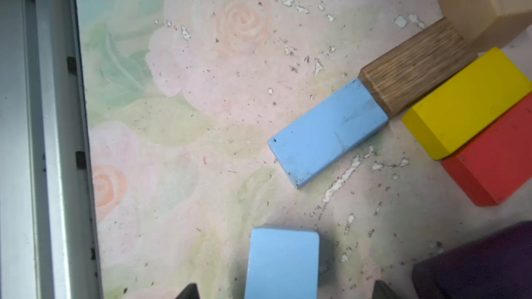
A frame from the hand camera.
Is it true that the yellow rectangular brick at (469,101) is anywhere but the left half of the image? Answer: Yes.
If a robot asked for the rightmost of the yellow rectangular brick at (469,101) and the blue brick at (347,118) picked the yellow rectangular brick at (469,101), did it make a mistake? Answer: No.
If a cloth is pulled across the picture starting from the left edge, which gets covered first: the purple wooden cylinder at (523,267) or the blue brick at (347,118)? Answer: The blue brick.
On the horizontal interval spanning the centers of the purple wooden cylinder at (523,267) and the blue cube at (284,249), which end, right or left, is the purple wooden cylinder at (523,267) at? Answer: Right.
